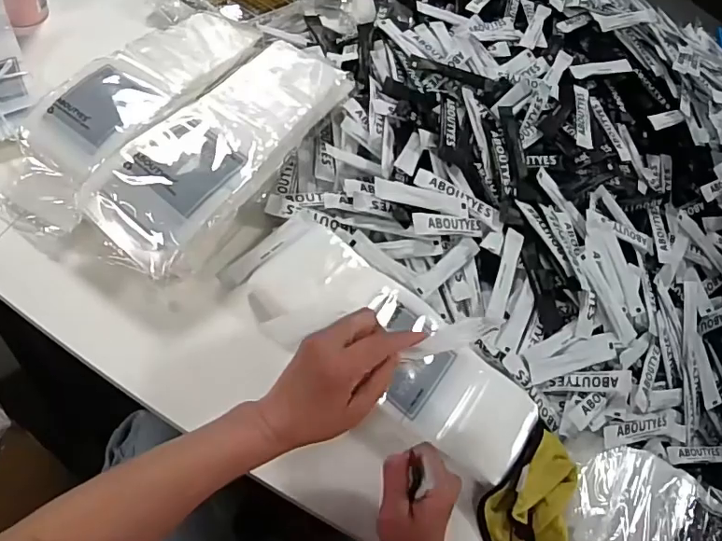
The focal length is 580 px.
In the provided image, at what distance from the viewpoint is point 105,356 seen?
0.504 m

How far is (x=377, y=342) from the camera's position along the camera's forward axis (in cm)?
42.0

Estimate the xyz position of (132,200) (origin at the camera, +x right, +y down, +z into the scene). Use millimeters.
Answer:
(-216, -66, 511)

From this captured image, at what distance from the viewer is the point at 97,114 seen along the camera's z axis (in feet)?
1.786

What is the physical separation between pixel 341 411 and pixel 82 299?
299 mm

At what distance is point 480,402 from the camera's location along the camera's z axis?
55.4 cm

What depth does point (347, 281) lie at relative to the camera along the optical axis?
0.572 m

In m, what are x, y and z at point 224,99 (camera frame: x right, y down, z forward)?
(-0.148, -0.192, 0.607)

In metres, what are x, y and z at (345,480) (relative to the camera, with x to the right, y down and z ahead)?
(-0.004, 0.195, 0.517)

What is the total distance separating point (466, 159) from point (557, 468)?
14.66 inches

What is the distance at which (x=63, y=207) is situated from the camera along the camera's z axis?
1.823 ft

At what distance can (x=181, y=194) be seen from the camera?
0.527 m

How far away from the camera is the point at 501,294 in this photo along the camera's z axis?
0.645 m

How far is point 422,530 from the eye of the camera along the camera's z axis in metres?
0.428
